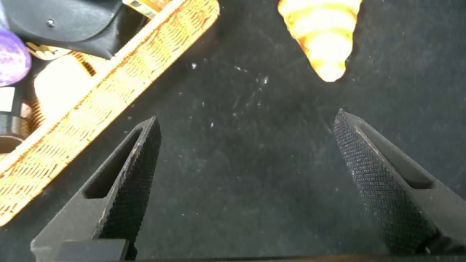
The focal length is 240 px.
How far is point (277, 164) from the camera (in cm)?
24.8
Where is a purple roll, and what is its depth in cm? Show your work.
Location: (15, 57)
Edges: (15, 36), (15, 82)
Apparent size = 82 - 36 = 46 px
Real size ≈ 5.3 cm
Depth = focal length · real size / apparent size = 240 · 5.3 / 46 = 27.7 cm
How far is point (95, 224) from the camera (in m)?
0.07
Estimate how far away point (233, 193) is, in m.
0.25
